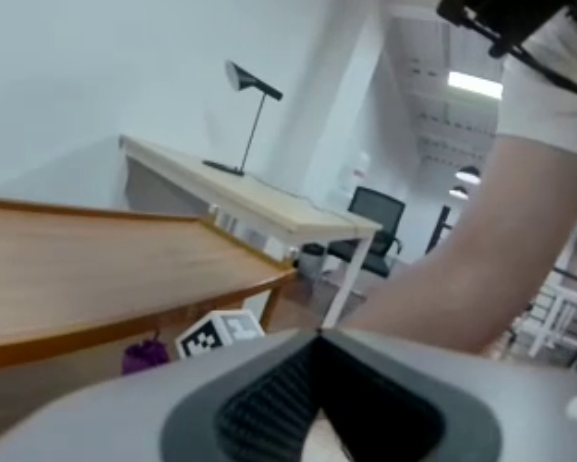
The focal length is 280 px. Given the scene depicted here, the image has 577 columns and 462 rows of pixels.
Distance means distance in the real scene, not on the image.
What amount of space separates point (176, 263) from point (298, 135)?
1750mm

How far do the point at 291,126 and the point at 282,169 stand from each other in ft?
1.071

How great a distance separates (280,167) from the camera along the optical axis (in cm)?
201.9

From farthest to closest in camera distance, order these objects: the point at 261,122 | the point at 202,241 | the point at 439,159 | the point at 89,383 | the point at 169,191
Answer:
the point at 439,159 → the point at 261,122 → the point at 169,191 → the point at 202,241 → the point at 89,383

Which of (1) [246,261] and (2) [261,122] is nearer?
(1) [246,261]

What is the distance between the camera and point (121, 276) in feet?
1.004

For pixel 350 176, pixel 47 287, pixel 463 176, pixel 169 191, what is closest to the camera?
pixel 47 287

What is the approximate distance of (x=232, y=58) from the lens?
129.6 centimetres

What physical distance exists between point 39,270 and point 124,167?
1.013 meters

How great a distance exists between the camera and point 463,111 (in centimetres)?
365.4

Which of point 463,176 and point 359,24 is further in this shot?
point 463,176

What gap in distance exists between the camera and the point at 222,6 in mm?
1097

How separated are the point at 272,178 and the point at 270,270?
1.602m

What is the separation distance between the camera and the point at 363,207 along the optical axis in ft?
7.384

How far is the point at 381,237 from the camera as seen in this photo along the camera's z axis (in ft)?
7.037

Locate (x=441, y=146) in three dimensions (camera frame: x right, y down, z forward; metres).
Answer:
(2.768, -1.477, 4.497)

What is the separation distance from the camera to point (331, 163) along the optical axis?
2182 mm

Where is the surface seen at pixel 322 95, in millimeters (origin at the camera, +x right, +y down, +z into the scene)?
(251, -996, 1882)

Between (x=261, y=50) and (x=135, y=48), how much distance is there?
0.763 meters

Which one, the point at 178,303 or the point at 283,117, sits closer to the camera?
the point at 178,303

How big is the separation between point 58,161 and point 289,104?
145.5 cm

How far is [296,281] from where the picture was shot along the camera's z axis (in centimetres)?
216.5

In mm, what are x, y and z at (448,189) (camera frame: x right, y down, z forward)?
(2866, -696, 4535)
